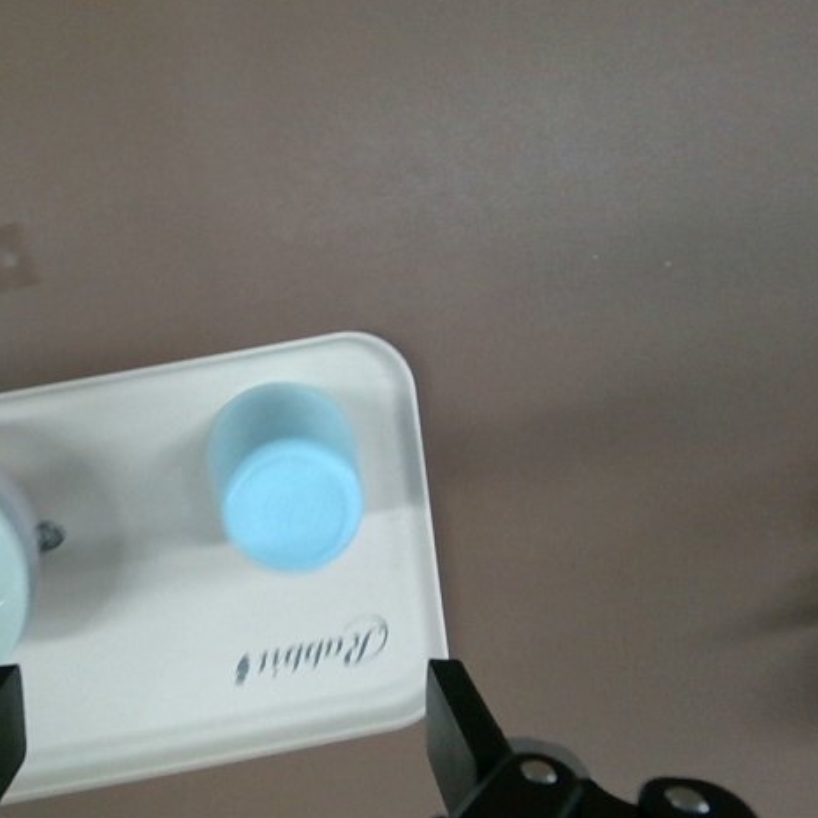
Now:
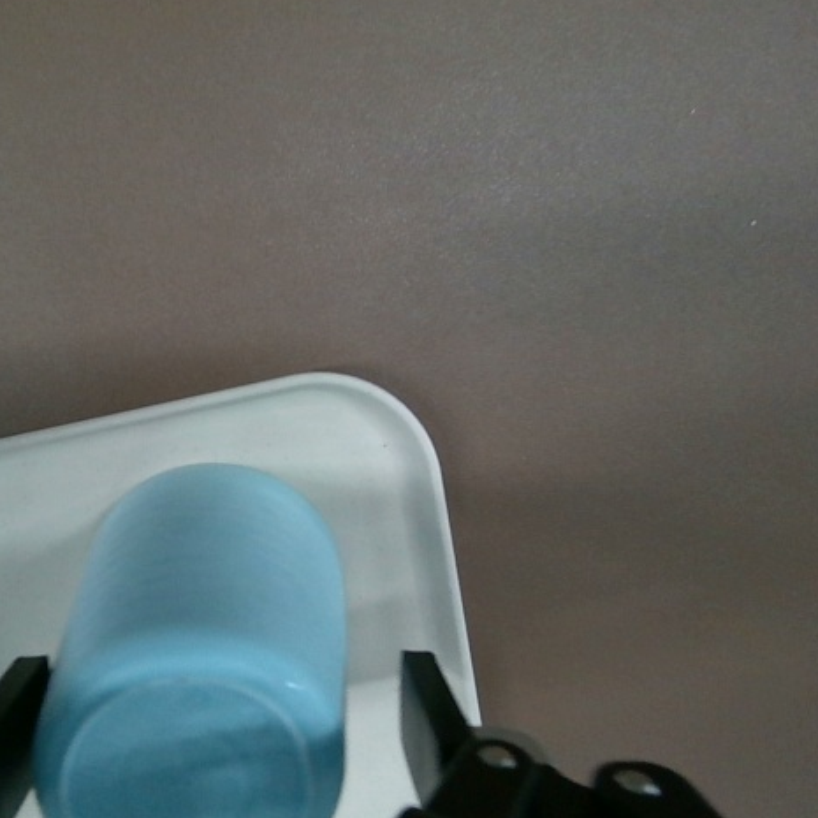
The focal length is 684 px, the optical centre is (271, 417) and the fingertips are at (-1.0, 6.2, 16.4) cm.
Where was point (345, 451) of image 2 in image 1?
[360, 377]
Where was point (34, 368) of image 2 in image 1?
[189, 324]
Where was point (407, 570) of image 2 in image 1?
[394, 447]
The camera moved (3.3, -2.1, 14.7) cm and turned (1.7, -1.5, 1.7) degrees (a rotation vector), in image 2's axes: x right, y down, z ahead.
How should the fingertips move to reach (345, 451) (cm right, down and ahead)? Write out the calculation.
Match in image 1: (360, 377)
Lens distortion: small
With the camera's turn undone = (360, 377) rotated by (-1.7, 1.5, -1.7) degrees = (377, 394)
Parallax in y = 394 - 451 = -57 px
Pixels from centre = 394 - 417 = -23 px
Depth = (focal length * move down - pixels from centre * move ahead) / parallax = (684 * (-2.1) - (-23) * 14.7) / (-57) = (-1436.4 - (-338.1)) / (-57) = -1098.3 / (-57) = 19.3 cm
Right of the camera = (x - centre x) * depth / focal length = (345 - 271) * 19.3 / 684 = 2.1 cm
Down from the camera = (y - centre y) * depth / focal length = (451 - 417) * 19.3 / 684 = 1.0 cm
Offset = (right, down, depth) - fingertips = (2.1, 1.0, 19.3) - (-1.0, 6.2, 16.4) = (3.1, -5.2, 2.9) cm
Between the fingers? no
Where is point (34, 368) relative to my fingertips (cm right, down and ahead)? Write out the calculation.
Match in image 1: (189, 324)
Lens distortion: small
With the camera's turn undone = (189, 324) rotated by (-1.7, 1.5, -1.7) degrees = (205, 347)
Parallax in x = 205 - 34 = 171 px
Pixels from centre = 205 - 271 = -66 px
Depth = (focal length * move right - pixels from centre * move ahead) / parallax = (684 * 3.3 - (-66) * 14.7) / 171 = (2257.2 - (-970.2)) / 171 = 3227.4 / 171 = 18.9 cm
Right of the camera = (x - centre x) * depth / focal length = (34 - 271) * 18.9 / 684 = -6.5 cm
Down from the camera = (y - centre y) * depth / focal length = (368 - 417) * 18.9 / 684 = -1.4 cm
Offset = (right, down, depth) - fingertips = (-6.5, -1.4, 18.9) - (-1.0, 6.2, 16.4) = (-5.5, -7.6, 2.5) cm
Between the fingers? no
